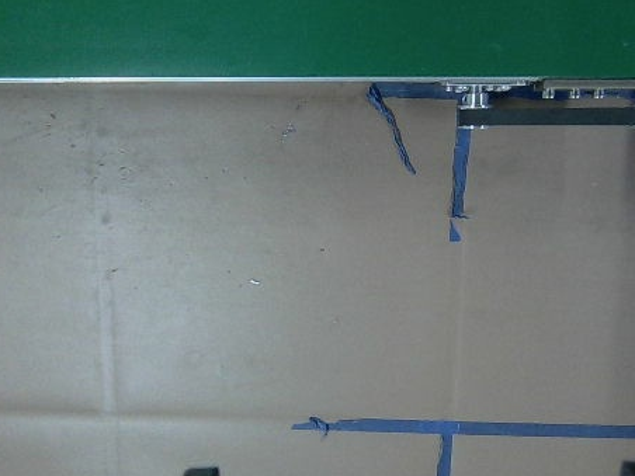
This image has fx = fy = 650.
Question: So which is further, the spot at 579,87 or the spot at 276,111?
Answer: spot at 276,111

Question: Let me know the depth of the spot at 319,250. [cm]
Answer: 46.0

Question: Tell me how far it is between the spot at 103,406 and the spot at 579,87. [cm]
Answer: 39.4

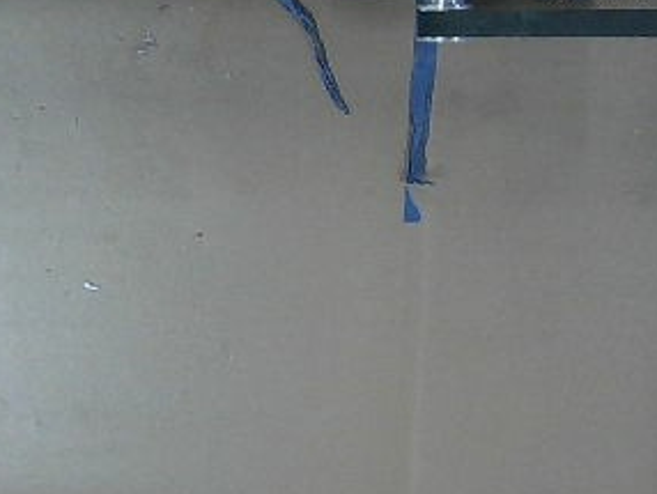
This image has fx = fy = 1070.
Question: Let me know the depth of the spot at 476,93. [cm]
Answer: 45.7

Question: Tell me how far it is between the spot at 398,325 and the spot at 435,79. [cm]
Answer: 10.9

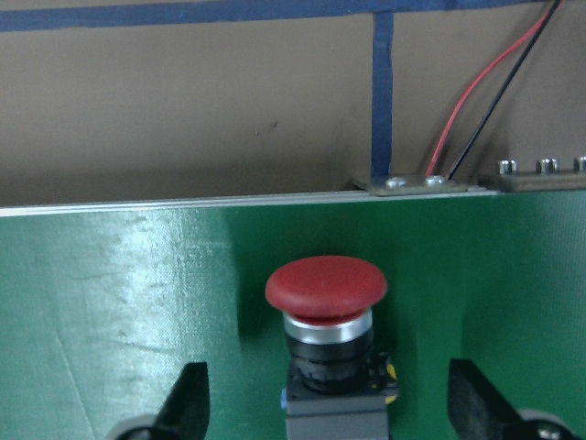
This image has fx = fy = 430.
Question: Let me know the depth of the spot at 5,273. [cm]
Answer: 16.9

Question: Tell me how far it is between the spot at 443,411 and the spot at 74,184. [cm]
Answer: 21.3

